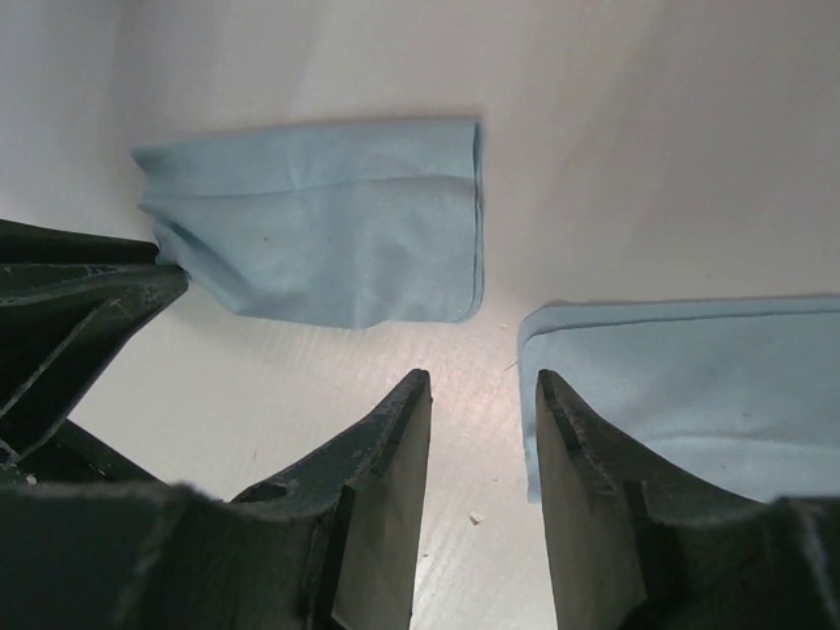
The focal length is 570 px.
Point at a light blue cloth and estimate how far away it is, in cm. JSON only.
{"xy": [319, 215], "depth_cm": 20.0}
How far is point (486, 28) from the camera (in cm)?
17.1
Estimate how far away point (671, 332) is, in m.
0.17
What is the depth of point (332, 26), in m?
0.18
